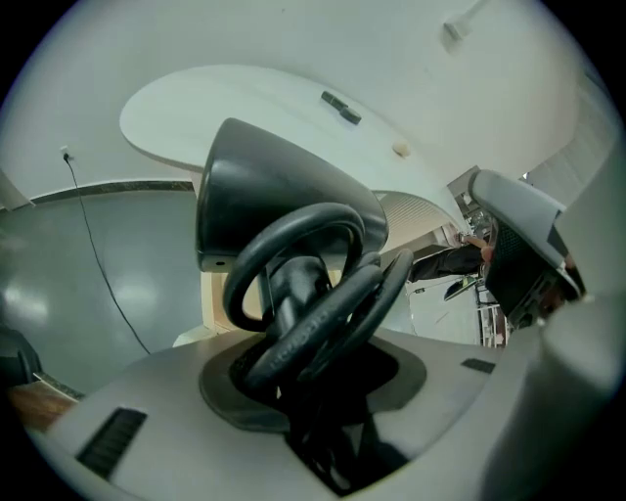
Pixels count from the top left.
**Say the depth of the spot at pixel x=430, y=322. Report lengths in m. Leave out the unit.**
1.696

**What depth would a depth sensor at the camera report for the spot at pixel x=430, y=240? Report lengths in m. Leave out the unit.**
1.214

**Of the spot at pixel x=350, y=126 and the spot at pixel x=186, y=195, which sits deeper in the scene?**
spot at pixel x=186, y=195

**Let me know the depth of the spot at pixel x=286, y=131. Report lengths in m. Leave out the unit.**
0.145

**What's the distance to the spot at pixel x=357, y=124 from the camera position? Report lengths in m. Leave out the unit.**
0.272

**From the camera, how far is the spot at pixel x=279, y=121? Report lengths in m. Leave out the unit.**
0.149

